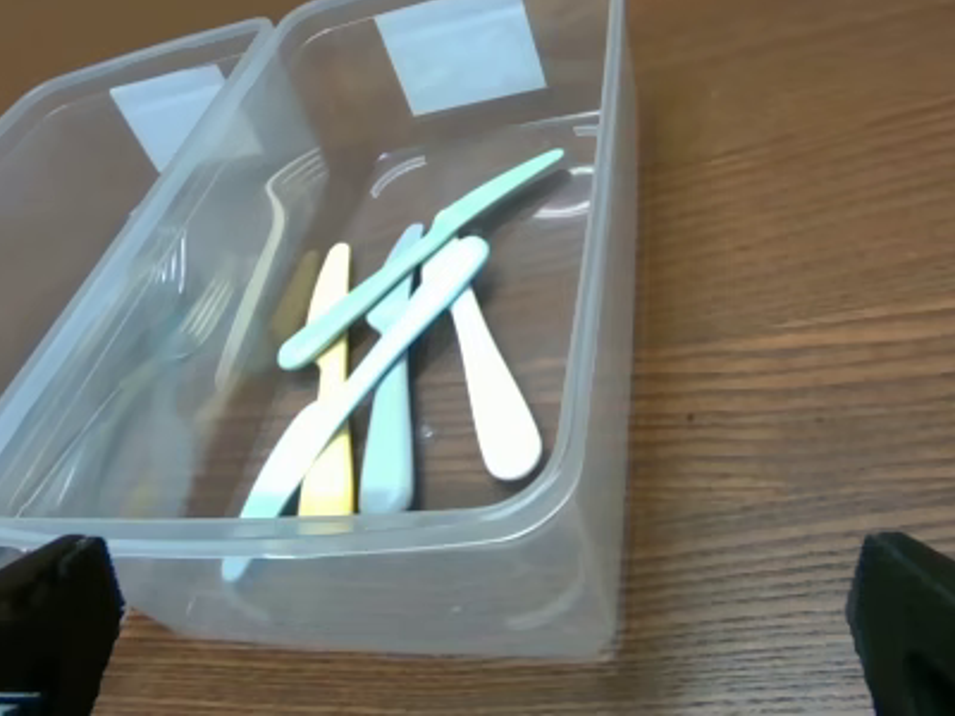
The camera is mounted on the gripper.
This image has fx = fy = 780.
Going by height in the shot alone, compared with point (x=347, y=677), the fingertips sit higher.
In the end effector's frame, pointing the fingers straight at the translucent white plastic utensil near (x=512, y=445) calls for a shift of 1 centimeter right and 10 centimeters down.
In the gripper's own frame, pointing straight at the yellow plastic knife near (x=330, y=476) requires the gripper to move down.
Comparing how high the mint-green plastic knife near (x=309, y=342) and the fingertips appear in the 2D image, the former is higher.
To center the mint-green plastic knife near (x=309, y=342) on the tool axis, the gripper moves 8 centimeters left and 10 centimeters down.
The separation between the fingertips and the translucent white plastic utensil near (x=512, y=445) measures 19 centimeters.
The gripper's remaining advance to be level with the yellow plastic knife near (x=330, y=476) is 17 centimeters.
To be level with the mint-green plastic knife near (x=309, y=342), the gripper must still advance 24 centimeters.
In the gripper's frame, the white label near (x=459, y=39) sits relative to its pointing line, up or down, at 2 centimeters up.
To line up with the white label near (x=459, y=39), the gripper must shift left.
